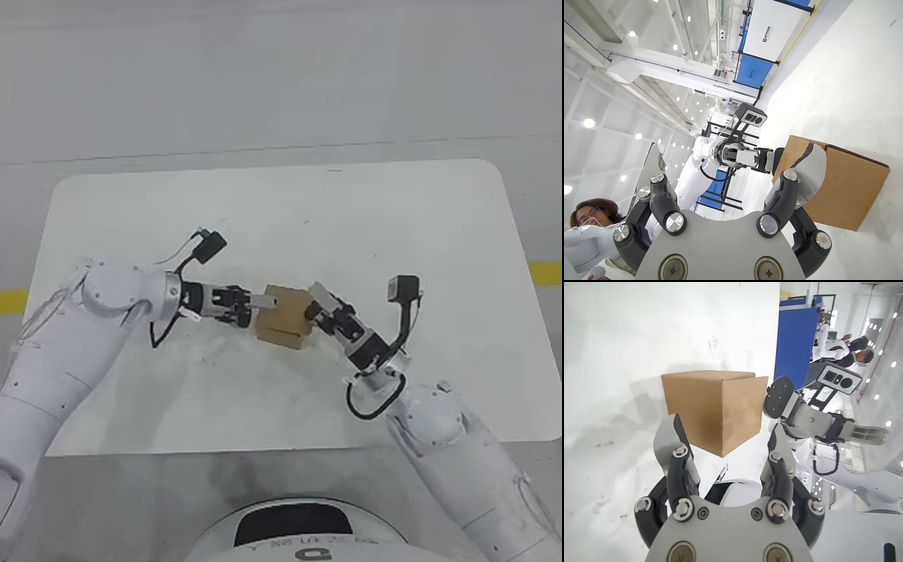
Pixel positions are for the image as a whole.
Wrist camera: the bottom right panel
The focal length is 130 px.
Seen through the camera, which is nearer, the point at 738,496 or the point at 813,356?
the point at 738,496

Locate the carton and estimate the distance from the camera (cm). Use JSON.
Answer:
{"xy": [712, 411], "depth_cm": 12.0}

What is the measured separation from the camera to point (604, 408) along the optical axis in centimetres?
10.2

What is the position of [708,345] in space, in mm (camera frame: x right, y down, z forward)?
(-31, -122, 189)

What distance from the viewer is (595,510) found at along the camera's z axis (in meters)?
0.107

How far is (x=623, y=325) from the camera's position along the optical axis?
97mm

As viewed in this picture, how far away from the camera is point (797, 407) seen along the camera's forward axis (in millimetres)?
197

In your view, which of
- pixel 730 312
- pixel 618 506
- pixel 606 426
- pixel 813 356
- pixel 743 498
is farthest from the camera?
pixel 813 356

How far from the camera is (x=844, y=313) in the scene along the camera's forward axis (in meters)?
4.470

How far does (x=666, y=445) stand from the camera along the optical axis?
8.8cm

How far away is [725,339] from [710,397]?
0.166 meters

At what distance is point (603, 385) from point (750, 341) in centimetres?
30.6

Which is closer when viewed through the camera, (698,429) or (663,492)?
(663,492)

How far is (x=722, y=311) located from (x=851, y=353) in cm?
257.5

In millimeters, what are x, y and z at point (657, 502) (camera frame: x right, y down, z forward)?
(-44, 47, 74)

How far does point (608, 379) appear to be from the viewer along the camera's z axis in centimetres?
9.9

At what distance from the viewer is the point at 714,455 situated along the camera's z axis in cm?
28.6

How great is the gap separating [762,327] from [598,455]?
0.433 m
